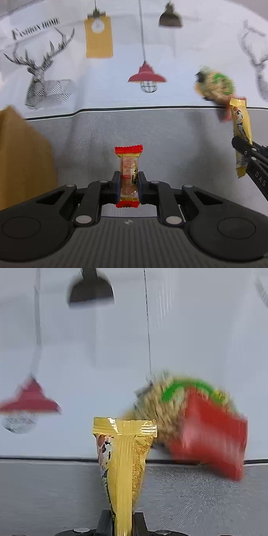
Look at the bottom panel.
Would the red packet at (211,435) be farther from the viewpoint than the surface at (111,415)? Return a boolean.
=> false
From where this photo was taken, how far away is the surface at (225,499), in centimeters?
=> 20.2 centimeters
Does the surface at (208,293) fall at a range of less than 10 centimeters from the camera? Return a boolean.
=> false
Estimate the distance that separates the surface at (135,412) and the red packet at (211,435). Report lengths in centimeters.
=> 8.6 centimeters
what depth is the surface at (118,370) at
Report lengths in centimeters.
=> 31.0 centimeters
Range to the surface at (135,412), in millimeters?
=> 276 millimeters
